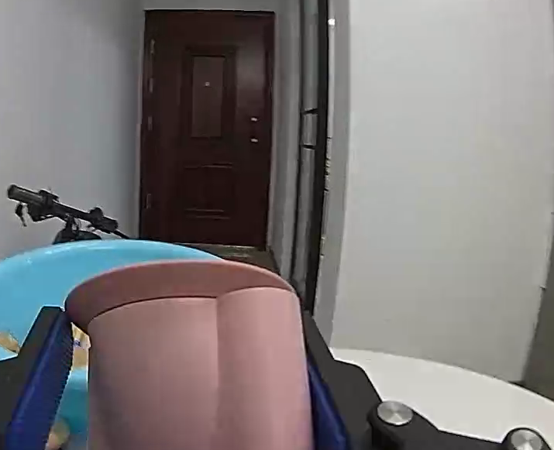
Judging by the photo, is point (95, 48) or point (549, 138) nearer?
point (549, 138)

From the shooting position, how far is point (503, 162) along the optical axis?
161.2cm

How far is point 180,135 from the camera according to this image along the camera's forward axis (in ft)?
12.505

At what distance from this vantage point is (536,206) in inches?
65.15

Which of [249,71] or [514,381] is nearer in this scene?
[514,381]

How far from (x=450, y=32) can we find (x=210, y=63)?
259.0 centimetres

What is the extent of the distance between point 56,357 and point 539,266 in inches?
77.44

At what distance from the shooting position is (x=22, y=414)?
0.069m

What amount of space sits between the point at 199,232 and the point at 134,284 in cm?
397.5

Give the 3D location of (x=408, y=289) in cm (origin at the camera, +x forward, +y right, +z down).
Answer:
(168.1, 48.5, 23.2)

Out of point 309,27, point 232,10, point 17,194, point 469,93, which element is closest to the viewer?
point 17,194

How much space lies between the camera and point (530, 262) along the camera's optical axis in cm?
169.7

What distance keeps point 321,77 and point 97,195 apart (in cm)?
146.0

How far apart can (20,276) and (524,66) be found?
1760 millimetres

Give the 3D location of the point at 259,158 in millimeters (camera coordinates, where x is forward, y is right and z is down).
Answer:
(3914, -142, -547)

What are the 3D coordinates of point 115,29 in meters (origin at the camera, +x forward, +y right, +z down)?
(2.779, -1.009, -1.282)

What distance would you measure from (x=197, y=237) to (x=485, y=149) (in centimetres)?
284.6

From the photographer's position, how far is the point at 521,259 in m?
1.692

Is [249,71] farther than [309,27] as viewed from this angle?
Yes

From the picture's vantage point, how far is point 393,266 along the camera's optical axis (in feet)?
5.440

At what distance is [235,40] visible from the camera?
371.7cm

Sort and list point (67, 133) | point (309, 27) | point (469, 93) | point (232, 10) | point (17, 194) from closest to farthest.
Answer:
point (17, 194), point (469, 93), point (67, 133), point (309, 27), point (232, 10)

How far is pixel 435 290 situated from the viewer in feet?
5.546
